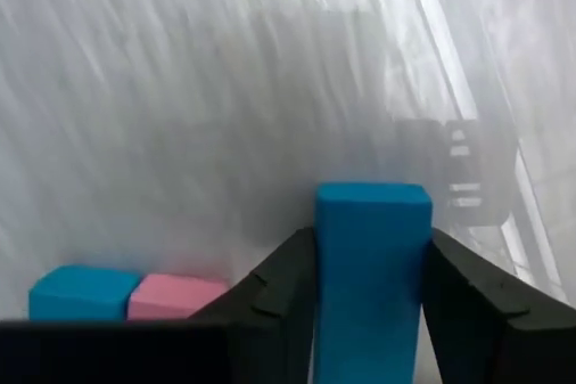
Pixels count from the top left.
Question: Are the parallel jaws to the left of the blue block at <82, 292>? (yes/no)
Answer: No

Question: When the pink block at <170, 296> is moved to the blue block at <82, 292>, does it go right or left in the photo?
Answer: Left

